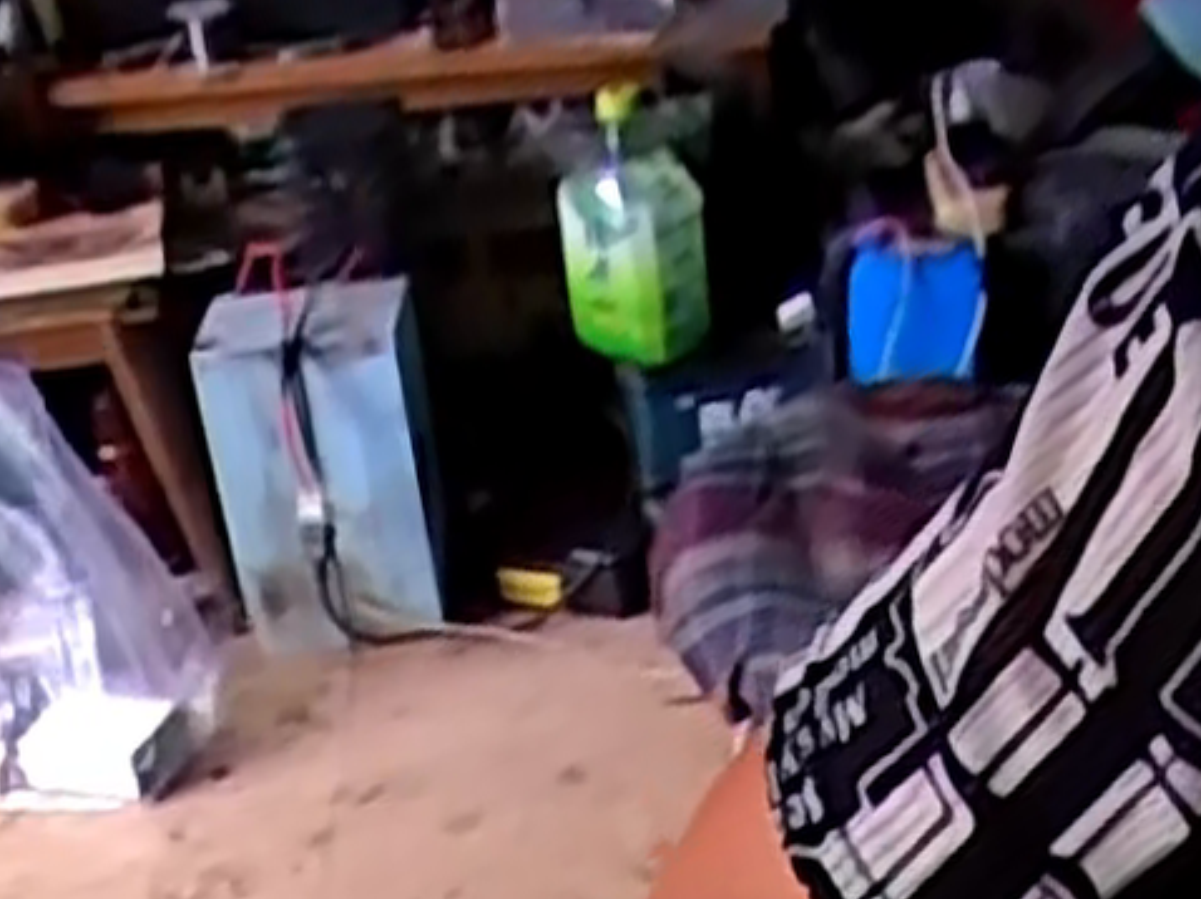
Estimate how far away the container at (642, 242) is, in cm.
150.5
